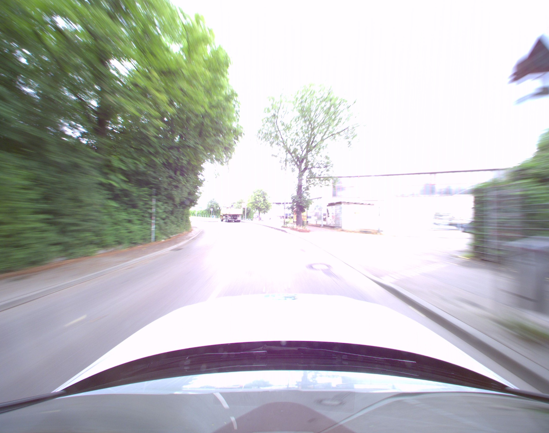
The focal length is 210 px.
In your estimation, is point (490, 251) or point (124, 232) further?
point (124, 232)

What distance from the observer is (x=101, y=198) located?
29.4ft

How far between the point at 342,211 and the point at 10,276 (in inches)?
729

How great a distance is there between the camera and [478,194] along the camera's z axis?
6.61 metres

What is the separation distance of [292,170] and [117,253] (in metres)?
13.6

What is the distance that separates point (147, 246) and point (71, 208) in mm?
3722

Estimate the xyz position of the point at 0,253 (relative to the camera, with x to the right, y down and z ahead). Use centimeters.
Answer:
(-688, 91, 534)

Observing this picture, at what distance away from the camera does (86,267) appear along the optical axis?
20.3ft

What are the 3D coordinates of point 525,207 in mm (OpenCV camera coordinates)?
(6651, -250, 5351)

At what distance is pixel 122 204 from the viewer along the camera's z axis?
10.0 meters

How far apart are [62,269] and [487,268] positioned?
11640 mm

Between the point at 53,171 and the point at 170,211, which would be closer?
the point at 53,171

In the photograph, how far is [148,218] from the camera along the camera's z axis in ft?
37.4

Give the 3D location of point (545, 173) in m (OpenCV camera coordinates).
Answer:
(7.98, -1.26, 5.94)

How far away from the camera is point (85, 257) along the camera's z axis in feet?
24.5

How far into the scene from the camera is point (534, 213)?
210 inches

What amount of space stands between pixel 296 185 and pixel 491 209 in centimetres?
1417

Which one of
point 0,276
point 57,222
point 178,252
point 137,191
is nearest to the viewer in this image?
point 0,276

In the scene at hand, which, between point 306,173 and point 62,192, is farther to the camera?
point 306,173

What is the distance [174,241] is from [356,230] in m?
14.3

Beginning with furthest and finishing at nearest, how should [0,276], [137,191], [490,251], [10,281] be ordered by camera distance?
1. [137,191]
2. [490,251]
3. [0,276]
4. [10,281]

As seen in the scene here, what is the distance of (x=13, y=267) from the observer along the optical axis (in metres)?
5.42

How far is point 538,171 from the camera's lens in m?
6.03
